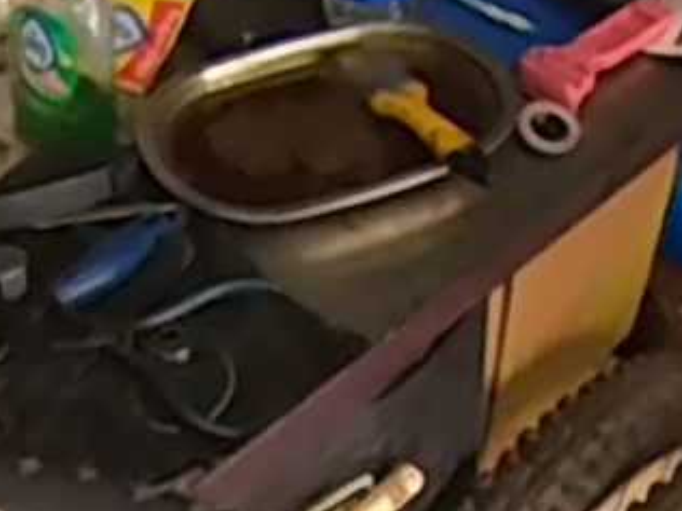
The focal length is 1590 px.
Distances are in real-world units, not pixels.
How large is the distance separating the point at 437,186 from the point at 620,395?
0.23m

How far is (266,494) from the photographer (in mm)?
820

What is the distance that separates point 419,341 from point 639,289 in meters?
0.49

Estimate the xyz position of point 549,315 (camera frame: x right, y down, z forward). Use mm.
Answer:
(166, 47, 1280)

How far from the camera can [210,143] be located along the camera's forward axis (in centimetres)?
93.6

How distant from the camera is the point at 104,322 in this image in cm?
83.0

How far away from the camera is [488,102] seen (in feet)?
3.17

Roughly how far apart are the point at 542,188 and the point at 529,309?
13.72 inches

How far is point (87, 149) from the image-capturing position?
3.129 feet

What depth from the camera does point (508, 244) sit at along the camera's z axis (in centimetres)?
89.4

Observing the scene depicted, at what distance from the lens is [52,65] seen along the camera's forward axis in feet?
3.00

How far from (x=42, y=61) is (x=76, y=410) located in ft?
0.76

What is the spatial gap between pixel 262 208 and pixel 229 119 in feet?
0.20

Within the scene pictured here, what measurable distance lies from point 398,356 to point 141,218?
0.16m

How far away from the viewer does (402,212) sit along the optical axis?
2.981 ft

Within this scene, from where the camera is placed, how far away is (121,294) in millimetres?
848

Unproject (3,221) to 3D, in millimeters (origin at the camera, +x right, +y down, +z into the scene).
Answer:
(-187, -19, 879)

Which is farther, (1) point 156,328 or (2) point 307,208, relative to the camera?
(2) point 307,208

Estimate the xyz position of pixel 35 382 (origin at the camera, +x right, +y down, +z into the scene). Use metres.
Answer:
(-0.151, 0.063, 0.791)

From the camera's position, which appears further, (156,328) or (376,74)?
(376,74)
